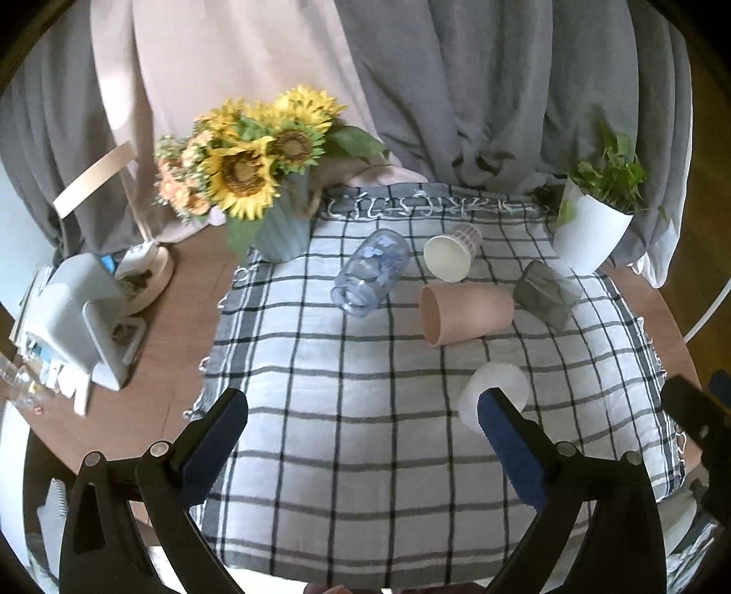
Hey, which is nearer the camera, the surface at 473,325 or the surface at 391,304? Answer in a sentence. Of the two, the surface at 473,325 and the surface at 391,304, the one nearest the camera is the surface at 473,325.
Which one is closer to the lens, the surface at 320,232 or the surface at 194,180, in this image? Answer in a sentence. Of the surface at 320,232 and the surface at 194,180, nearest the camera position is the surface at 194,180.
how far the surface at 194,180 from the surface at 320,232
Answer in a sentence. As the crow flies, the surface at 194,180 to the surface at 320,232 is 28.2 cm.
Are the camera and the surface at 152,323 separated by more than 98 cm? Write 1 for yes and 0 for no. 0
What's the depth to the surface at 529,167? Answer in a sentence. Along the camera's viewing axis, the surface at 529,167 is 41.6 cm out.
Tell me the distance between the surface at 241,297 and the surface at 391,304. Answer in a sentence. As the crow flies, the surface at 241,297 to the surface at 391,304 is 23.4 cm.
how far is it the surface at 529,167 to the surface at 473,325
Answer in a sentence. In the real scene, the surface at 529,167 and the surface at 473,325 are separated by 36.6 cm, point to point.
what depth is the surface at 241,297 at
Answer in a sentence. The estimated depth of the surface at 241,297 from the camera is 41.7 cm.
